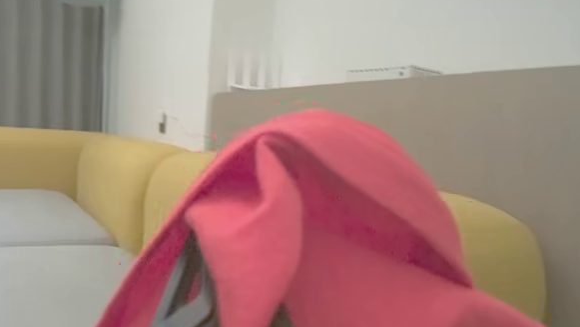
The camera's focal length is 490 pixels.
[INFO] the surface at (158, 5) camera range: 2.4 meters.
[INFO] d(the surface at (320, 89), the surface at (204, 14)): 0.9 meters.
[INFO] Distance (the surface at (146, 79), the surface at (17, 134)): 0.8 meters.
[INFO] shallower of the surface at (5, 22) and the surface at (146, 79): The surface at (146, 79).
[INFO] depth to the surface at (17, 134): 2.5 meters.
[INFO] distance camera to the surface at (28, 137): 2.5 meters.
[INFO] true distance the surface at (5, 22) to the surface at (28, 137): 1.1 meters.
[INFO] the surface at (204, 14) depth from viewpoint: 2.0 meters.
